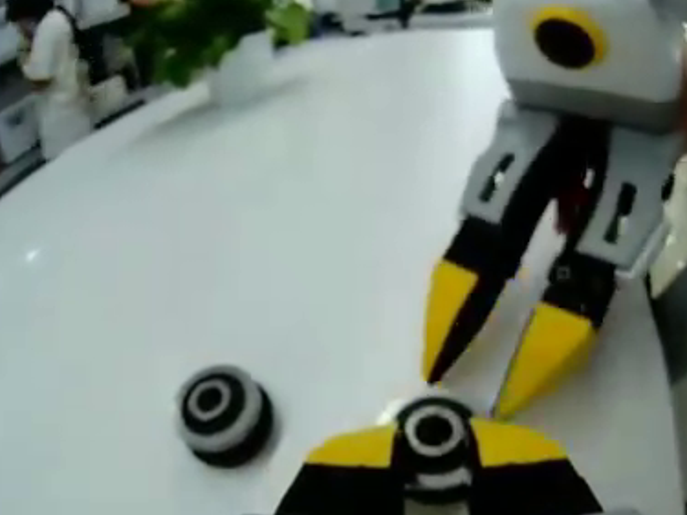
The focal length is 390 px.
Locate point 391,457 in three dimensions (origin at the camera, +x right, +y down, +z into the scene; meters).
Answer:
(0.010, 0.051, 0.089)

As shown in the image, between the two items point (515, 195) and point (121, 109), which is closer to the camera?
point (515, 195)

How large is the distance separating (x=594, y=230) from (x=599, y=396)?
0.072 m

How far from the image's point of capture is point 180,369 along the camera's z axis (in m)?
0.189

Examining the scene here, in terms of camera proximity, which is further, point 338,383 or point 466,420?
point 338,383

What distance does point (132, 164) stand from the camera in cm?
52.8

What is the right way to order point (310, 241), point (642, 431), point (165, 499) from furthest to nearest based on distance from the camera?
point (310, 241)
point (165, 499)
point (642, 431)

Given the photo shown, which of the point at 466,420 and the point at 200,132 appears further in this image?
the point at 200,132

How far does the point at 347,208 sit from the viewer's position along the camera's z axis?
287 millimetres

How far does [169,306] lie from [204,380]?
0.310 feet

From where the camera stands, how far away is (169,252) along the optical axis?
288mm

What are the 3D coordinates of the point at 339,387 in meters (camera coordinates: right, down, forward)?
(-0.003, 0.057, 0.164)

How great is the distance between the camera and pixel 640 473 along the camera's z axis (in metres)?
0.095

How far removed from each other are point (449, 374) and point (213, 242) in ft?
0.659

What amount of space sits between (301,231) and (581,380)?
199mm

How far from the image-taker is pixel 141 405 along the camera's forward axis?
173mm

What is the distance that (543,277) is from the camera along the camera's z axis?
0.190 m

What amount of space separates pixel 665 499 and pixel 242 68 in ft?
2.544

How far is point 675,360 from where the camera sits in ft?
0.462

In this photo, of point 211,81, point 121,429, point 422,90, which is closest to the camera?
point 121,429

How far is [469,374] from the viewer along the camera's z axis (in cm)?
15.5

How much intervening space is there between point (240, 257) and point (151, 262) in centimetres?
8.5

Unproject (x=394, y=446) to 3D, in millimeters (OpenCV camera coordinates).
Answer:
(12, 51, 95)
